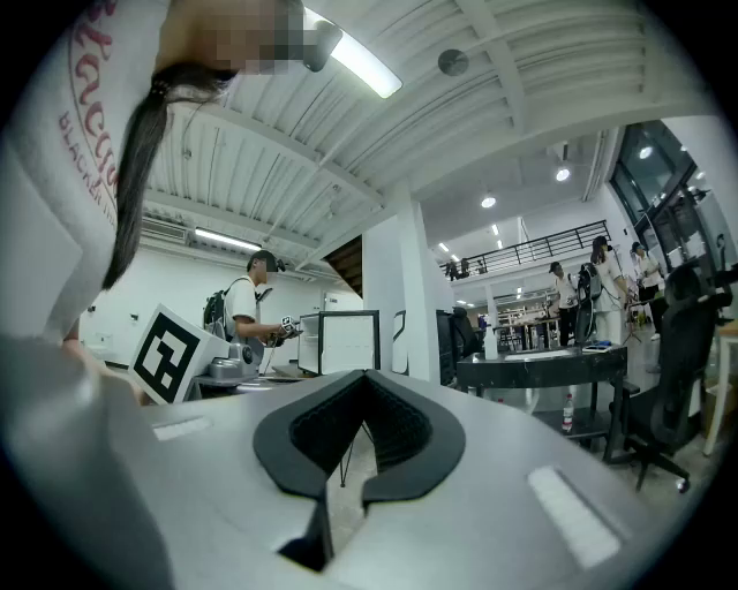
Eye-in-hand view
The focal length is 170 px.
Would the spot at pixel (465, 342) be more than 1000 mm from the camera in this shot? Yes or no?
Yes
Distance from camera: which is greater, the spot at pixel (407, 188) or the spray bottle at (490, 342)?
spot at pixel (407, 188)
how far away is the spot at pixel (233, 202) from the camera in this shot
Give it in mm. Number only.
1957
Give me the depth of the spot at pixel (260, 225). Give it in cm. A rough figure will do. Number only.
246
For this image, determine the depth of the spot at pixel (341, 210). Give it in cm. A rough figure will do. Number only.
239
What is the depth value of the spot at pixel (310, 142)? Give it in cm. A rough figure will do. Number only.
134
